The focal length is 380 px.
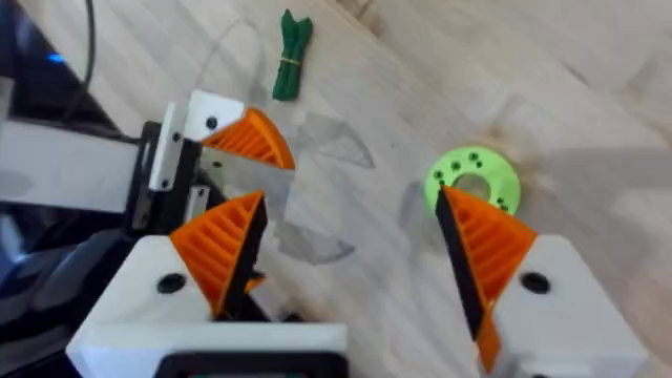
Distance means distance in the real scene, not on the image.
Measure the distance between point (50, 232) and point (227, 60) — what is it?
11.09 inches

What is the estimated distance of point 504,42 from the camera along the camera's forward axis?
372 millimetres

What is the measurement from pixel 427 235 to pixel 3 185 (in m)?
0.361

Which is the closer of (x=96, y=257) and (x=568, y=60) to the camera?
(x=568, y=60)

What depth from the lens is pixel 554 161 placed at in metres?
0.360

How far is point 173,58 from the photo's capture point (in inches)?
21.36

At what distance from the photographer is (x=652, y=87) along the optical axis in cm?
32.8

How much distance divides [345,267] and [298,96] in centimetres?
21.4

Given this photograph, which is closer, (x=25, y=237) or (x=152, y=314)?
(x=152, y=314)

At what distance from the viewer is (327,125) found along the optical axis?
45.4cm

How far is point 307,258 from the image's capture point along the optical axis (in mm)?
479

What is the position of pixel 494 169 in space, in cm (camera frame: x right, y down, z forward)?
(14.5, -1.3, 36.3)

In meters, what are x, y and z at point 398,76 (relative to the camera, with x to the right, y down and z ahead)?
(0.063, -0.116, 0.416)

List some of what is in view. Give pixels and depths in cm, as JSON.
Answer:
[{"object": "dark-green vegetable", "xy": [292, 53], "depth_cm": 44.7}]

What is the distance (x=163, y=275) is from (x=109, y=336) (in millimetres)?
31

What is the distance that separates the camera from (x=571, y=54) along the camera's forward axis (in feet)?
1.149

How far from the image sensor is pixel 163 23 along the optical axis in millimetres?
546

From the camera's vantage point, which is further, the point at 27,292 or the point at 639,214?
the point at 27,292
